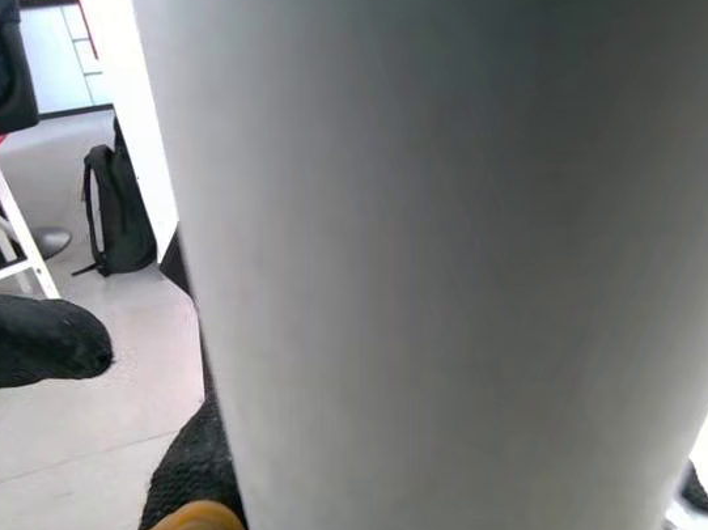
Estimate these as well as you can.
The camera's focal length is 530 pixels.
Estimate the distance from the camera to the point at (x=429, y=528). Answer in a sentence. The distance between the lens and the point at (x=429, y=528) is 6.3 cm.
How far is the point at (x=673, y=389) from where the picture was taken? Answer in a sentence. The distance between the camera and the point at (x=673, y=389) comes out to 6.0 cm.
Could you estimate how far the point at (x=259, y=470) is from the camera? Answer in a sentence. The point at (x=259, y=470) appears at a camera distance of 6.5 cm.
What's the depth to the point at (x=474, y=88)? Answer in a sentence. The point at (x=474, y=88) lies at roughly 5.2 cm from the camera.
what is distance of the point at (x=611, y=122) to the camera
Answer in a sentence. The camera is separated from the point at (x=611, y=122) by 5.4 cm.
Depth estimate for the point at (x=634, y=423), please. Answer in a sentence. The scene depth at the point at (x=634, y=423) is 6.0 cm.
Could you estimate how far the point at (x=577, y=457) is from the camera? Answer in a sentence. The z-distance from the camera to the point at (x=577, y=457) is 6.0 cm.
